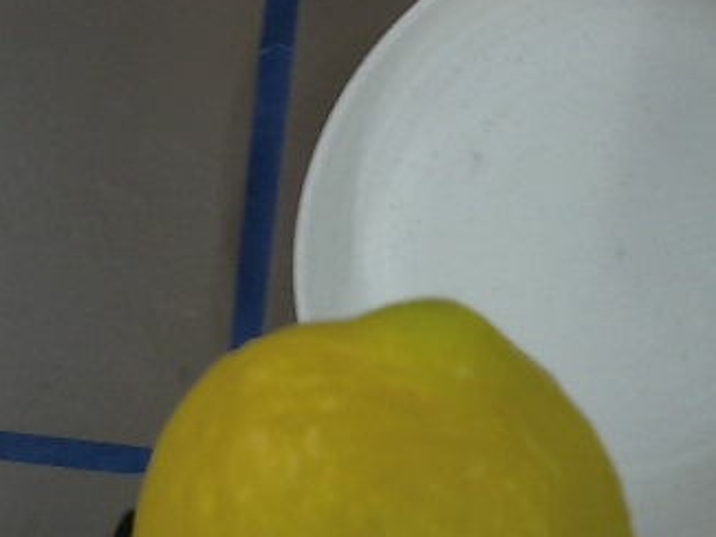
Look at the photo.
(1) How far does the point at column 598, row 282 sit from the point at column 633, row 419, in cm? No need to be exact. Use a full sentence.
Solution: The segment joining the point at column 633, row 419 and the point at column 598, row 282 has a length of 5 centimeters.
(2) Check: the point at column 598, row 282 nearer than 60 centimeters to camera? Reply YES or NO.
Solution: YES
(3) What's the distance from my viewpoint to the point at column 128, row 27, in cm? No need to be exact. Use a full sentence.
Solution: From where the picture was taken, the point at column 128, row 27 is about 29 centimeters away.
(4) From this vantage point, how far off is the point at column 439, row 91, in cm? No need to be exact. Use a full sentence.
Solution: The z-distance from the camera to the point at column 439, row 91 is 30 centimeters.
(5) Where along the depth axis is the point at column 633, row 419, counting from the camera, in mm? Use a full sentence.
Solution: The distance between the lens and the point at column 633, row 419 is 339 millimeters.
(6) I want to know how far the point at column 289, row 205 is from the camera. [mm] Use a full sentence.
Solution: The point at column 289, row 205 sits 313 millimeters from the camera.
